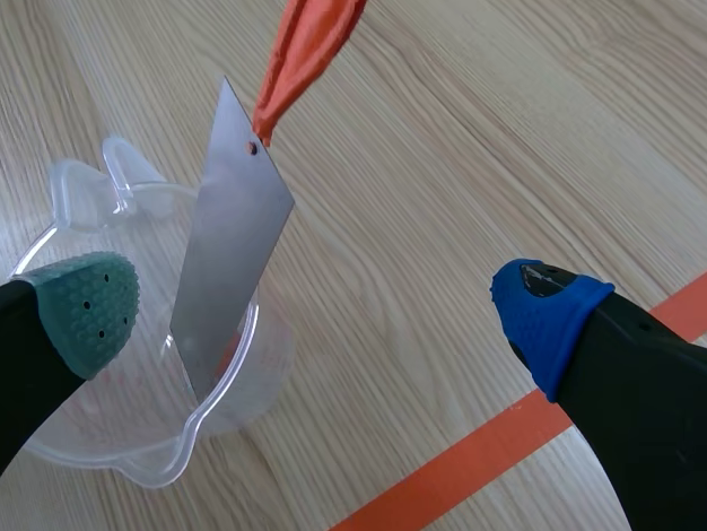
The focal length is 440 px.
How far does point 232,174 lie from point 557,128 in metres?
0.198

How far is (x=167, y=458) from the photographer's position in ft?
0.425

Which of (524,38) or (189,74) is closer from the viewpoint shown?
(524,38)

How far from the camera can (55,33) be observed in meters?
0.339

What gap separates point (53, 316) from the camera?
0.278 feet

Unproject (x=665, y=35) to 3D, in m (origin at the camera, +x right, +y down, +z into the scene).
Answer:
(0.186, -0.137, 0.256)

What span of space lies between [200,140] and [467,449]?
0.236 m

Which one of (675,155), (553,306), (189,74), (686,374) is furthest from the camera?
(189,74)

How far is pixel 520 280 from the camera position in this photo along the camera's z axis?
0.101m

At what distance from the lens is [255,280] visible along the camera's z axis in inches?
5.09

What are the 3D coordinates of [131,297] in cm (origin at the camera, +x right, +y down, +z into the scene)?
(-5.3, 0.8, 10.6)

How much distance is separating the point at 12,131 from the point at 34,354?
31.0 centimetres

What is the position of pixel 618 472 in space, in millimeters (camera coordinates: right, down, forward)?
(47, 37, 77)

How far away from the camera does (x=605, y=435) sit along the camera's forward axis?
80 millimetres

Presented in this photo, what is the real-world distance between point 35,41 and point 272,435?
352 mm

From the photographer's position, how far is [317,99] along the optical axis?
0.279m

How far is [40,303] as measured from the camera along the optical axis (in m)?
0.082

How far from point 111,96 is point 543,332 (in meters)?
0.328

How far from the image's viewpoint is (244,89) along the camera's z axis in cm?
29.0

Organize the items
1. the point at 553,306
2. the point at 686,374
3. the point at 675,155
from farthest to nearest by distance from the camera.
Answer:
1. the point at 675,155
2. the point at 553,306
3. the point at 686,374

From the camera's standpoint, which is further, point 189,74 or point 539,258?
point 189,74

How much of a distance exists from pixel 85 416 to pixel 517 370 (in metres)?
0.219

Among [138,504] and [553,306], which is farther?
[138,504]
